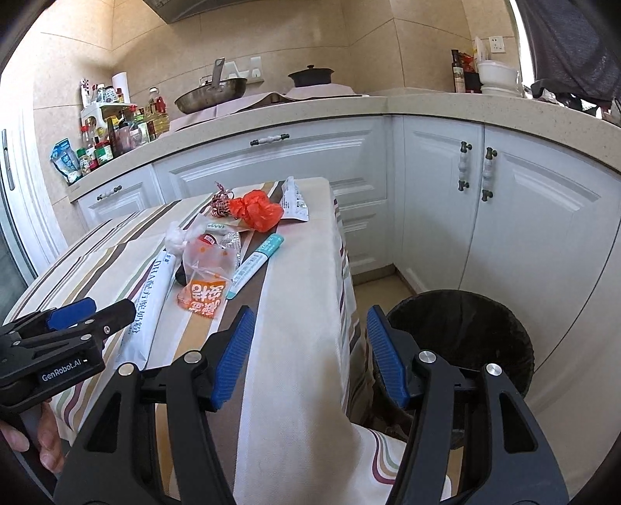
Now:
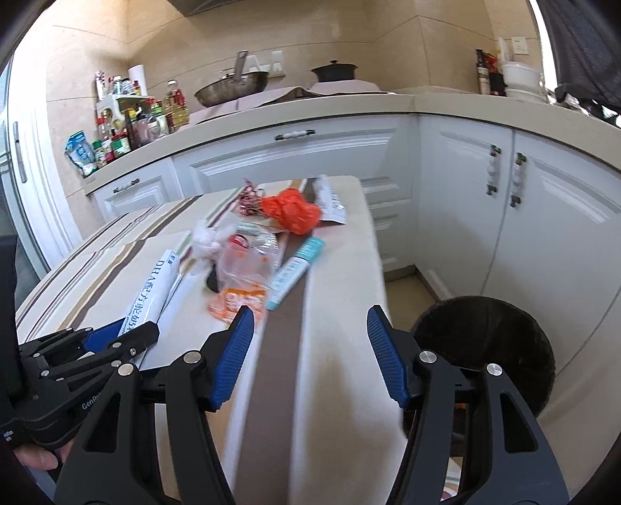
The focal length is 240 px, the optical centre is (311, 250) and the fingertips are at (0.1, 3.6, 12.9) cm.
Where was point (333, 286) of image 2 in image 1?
[290, 277]
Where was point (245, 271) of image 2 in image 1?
[207, 264]
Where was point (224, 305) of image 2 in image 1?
[190, 296]
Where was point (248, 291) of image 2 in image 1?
[211, 283]
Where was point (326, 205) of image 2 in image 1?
[290, 204]
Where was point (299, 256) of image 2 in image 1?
[259, 251]
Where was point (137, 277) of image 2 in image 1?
[117, 277]
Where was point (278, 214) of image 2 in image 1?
[243, 214]
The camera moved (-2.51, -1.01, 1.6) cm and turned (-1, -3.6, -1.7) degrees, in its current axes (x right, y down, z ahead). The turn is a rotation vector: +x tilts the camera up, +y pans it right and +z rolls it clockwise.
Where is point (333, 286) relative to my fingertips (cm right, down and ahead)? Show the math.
In image 1: (290, 277)
Lens distortion: small
Without the rotation = (290, 277) rotated by (1, 3.6, 1.7) degrees = (304, 272)
Parallax in x = 304 − 333 = -29 px
Pixels from centre = 304 − 311 = -7 px
Depth = (focal length × move right − pixels from centre × move ahead) ÷ parallax = (240 × (-2.51) − (-7) × 1.6) ÷ (-29) = (-602.4 − (-11.2)) ÷ (-29) = -591.2 ÷ (-29) = 20.4 cm
Right of the camera = (x − centre x) × depth ÷ focal length = (333 − 311) × 20.4 ÷ 240 = 1.9 cm
Down from the camera = (y − centre y) × depth ÷ focal length = (286 − 250) × 20.4 ÷ 240 = 3.1 cm
Offset = (right, down, depth) − fingertips = (1.9, 3.1, 20.4) − (0.1, 3.6, 12.9) = (1.8, -0.5, 7.5) cm
Between the fingers? no
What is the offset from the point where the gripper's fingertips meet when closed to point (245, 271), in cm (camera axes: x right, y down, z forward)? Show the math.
In image 1: (207, 264)
Lens distortion: too large to triangulate
Depth by eye ≈ 17.7 cm
Right of the camera = (x − centre x) × depth ÷ focal length = (245 − 311) × 17.7 ÷ 240 = -4.9 cm
Down from the camera = (y − centre y) × depth ÷ focal length = (271 − 250) × 17.7 ÷ 240 = 1.5 cm
Offset = (right, down, depth) − fingertips = (-4.9, 1.5, 17.7) − (0.1, 3.6, 12.9) = (-5.0, -2.1, 4.8) cm
Between the fingers? no
